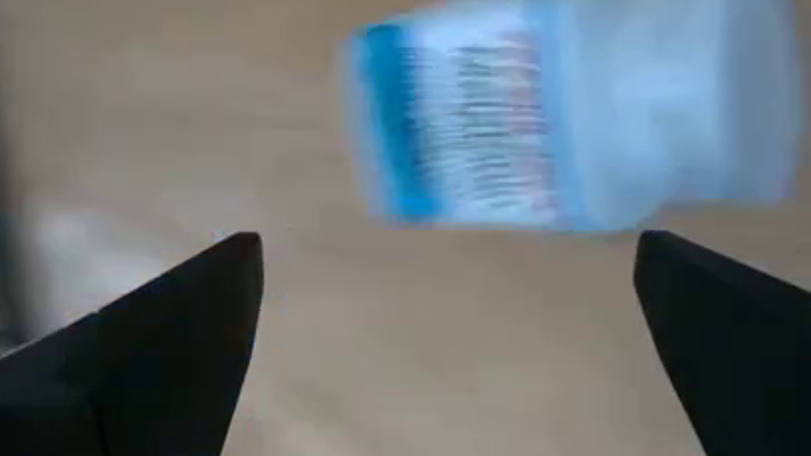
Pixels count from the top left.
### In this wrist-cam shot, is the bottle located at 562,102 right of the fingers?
yes

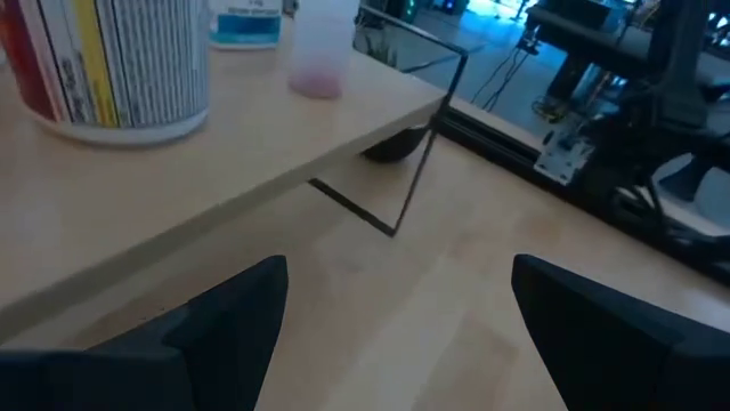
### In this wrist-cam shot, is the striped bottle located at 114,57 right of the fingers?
no

